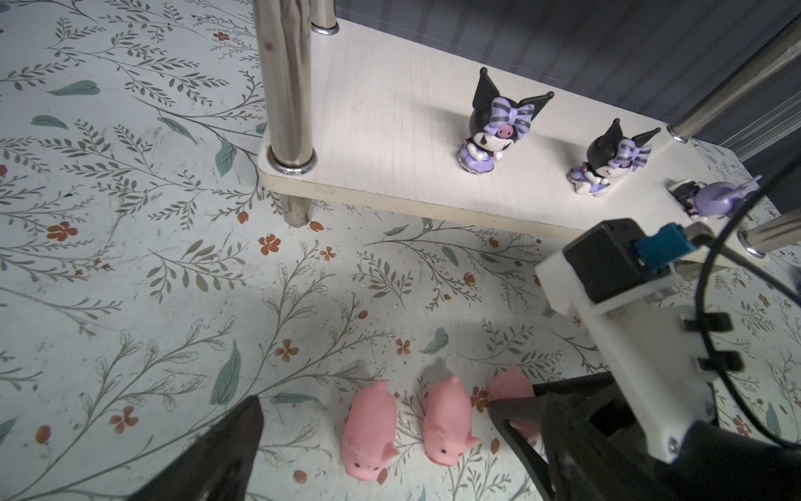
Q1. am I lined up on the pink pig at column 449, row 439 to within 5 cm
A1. no

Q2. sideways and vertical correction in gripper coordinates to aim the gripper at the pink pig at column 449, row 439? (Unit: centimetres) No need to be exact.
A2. right by 3 cm, down by 9 cm

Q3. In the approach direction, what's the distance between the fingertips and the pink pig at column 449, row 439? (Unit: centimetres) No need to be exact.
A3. approximately 4 cm

